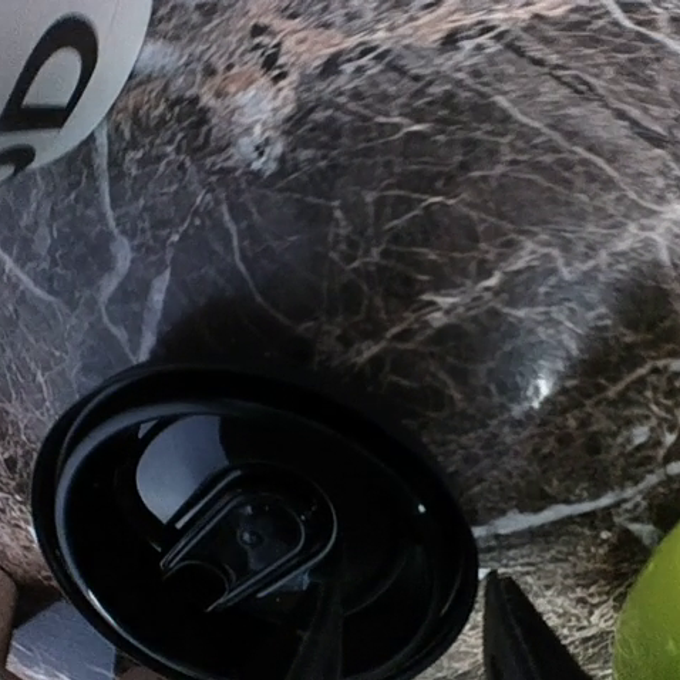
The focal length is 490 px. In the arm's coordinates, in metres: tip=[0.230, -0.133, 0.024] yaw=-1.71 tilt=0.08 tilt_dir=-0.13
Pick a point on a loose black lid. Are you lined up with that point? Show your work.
Loose black lid: at (243, 541)
Where the gripper would land: (412, 602)
Gap right in the picture ≈ -0.036 m
Gap up in the picture ≈ 0.011 m
Picture right, in the arm's axes = (cos(yaw), sin(yaw)) = (cos(-1.71), sin(-1.71)) = (-0.139, -0.990)
Picture up, in the arm's axes = (-sin(yaw), cos(yaw)) = (0.990, -0.139)
Move = gap right × picture right + gap up × picture up = -0.036 × (-0.139, -0.990) + 0.011 × (0.990, -0.139) = (0.016, 0.034) m
New position = tip + move = (0.230, -0.133) + (0.016, 0.034) = (0.246, -0.099) m
Length of the move = √(0.016² + 0.034²) = 0.038 m
Lined up (within 0.02 m)? 0.038 ≥ 0.02, so no
